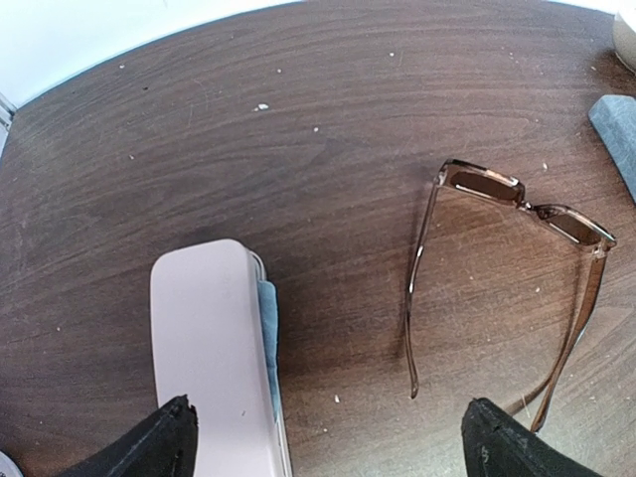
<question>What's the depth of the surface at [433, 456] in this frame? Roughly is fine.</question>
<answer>Roughly 18 cm</answer>
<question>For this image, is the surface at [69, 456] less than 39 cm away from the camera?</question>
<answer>Yes</answer>
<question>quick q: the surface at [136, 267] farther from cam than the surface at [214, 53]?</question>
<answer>No</answer>
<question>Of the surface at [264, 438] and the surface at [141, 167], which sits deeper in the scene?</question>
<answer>The surface at [141, 167]</answer>
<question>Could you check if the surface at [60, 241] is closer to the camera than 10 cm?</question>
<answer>No</answer>
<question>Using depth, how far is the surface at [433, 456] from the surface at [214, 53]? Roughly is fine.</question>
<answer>Roughly 41 cm</answer>
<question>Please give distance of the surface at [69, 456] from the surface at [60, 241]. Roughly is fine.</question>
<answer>Roughly 19 cm</answer>
